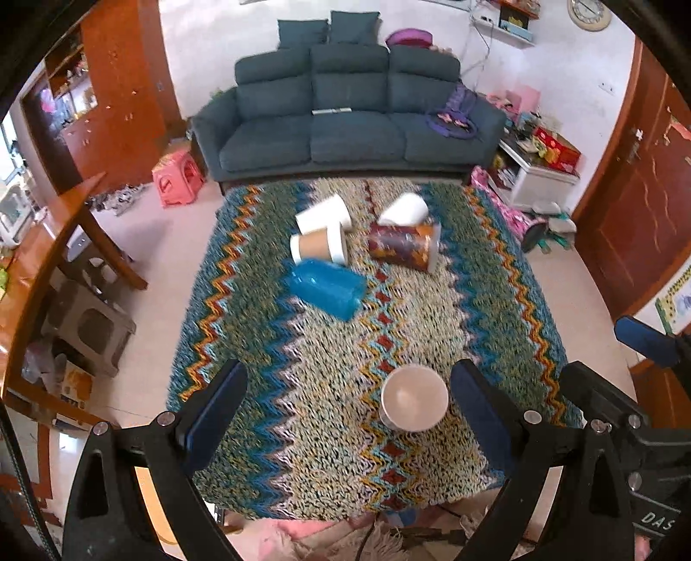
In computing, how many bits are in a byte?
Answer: Eight
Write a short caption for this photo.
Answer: A robot gripper's view of several cups on a patterned cloth in a living room.
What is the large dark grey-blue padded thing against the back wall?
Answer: A sofa
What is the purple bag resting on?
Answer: The sofa
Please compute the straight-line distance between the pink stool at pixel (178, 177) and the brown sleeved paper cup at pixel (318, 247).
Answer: It comes to 67.9 inches.
